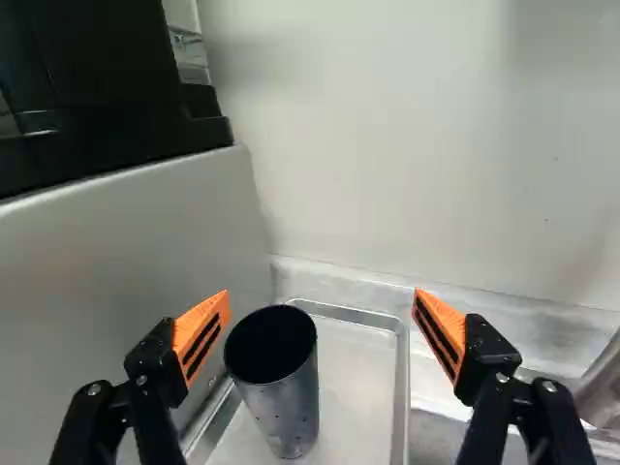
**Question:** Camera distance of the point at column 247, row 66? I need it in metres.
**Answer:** 0.341 m.

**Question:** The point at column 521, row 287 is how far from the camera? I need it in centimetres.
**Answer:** 35.1 cm.

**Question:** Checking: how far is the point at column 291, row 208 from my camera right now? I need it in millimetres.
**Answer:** 430 mm.

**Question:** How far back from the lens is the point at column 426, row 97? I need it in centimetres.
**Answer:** 28.6 cm.

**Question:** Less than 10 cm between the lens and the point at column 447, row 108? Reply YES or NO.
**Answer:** NO.

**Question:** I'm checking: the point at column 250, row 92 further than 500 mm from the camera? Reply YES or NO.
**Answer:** NO.

